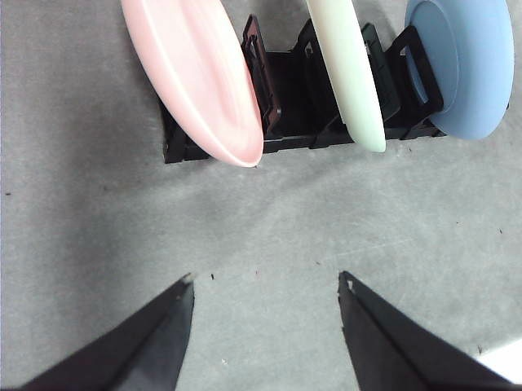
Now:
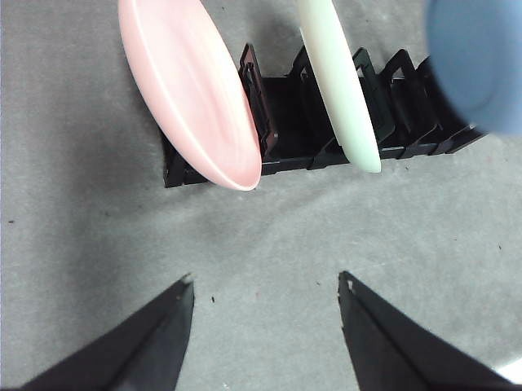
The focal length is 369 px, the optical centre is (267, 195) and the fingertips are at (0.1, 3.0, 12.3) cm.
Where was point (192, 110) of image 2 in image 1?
[193, 82]
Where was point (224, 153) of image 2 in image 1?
[226, 128]
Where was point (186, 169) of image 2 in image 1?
[186, 144]
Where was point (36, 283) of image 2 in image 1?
[34, 256]
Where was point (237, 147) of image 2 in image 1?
[239, 122]
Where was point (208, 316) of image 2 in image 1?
[207, 293]
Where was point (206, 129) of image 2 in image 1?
[208, 103]
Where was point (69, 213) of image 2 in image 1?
[67, 187]
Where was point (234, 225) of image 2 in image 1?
[234, 203]
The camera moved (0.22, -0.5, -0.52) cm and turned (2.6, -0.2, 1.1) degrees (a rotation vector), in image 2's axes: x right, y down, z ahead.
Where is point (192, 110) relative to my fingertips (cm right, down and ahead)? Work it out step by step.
In image 1: (193, 82)
Lens distortion: small
With the camera's turn undone = (193, 82) rotated by (-2.6, 0.2, -1.1) degrees = (193, 102)
Parallax in y = 102 − 110 = -8 px, too small to triangulate
Depth ≈ 31.0 cm
Right of the camera = (x − centre x) × depth / focal length = (192 − 267) × 31.0 / 369 = -6.3 cm
Down from the camera = (y − centre y) × depth / focal length = (110 − 195) × 31.0 / 369 = -7.1 cm
Offset = (right, down, depth) − fingertips = (-6.3, -7.1, 31.0) − (0.1, 3.0, 12.3) = (-6.4, -10.1, 18.7) cm
Would the fingertips close on that exact spot? no
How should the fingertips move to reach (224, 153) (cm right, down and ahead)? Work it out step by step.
In image 1: (226, 128)
Lens distortion: small
With the camera's turn undone = (226, 128) rotated by (-2.6, 0.2, -1.1) degrees = (226, 146)
Parallax in y = 146 − 153 = -7 px, too small to triangulate
Depth ≈ 33.5 cm
Right of the camera = (x − centre x) × depth / focal length = (224 − 267) × 33.5 / 369 = -3.9 cm
Down from the camera = (y − centre y) × depth / focal length = (153 − 195) × 33.5 / 369 = -3.8 cm
Offset = (right, down, depth) − fingertips = (-3.9, -3.8, 33.5) − (0.1, 3.0, 12.3) = (-4.0, -6.8, 21.2) cm
Would the fingertips close on that exact spot? no
